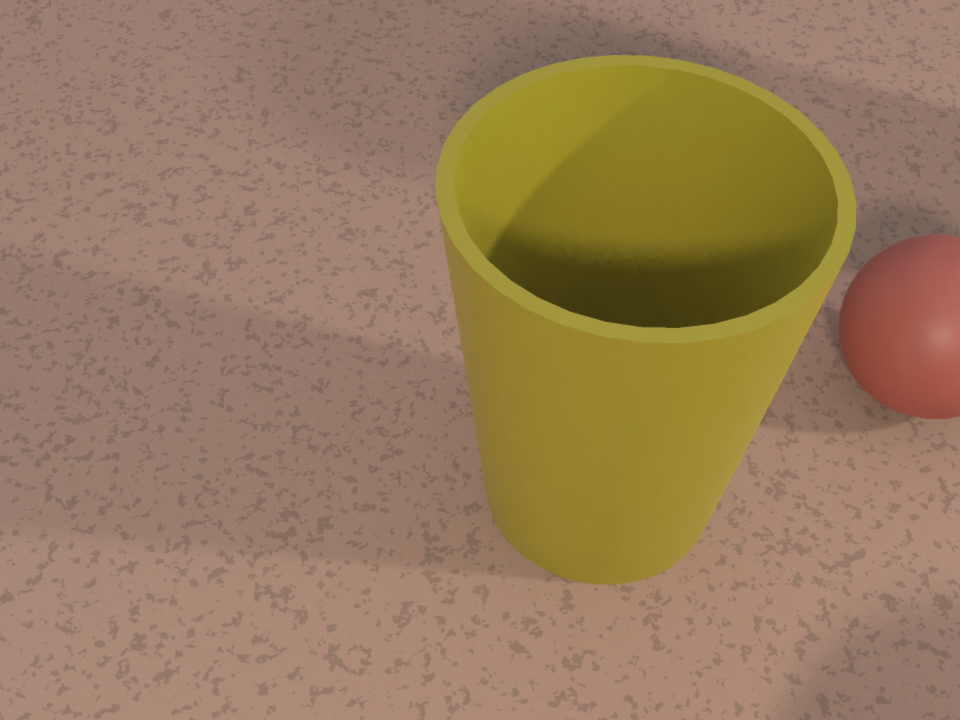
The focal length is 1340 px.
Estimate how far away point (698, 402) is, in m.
0.215
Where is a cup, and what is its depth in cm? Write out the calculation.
Location: (638, 244)
Opposite edges: (488, 501), (714, 68)
Span in pixels = √((714 − 488)² + (501 − 68)²) = 488 px
Physical span ≈ 9.7 cm
Depth = focal length × physical span ÷ span in pixels = 1340 × 9.7 ÷ 488 = 26.6 cm
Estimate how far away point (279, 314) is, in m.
0.319
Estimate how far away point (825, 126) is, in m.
0.367
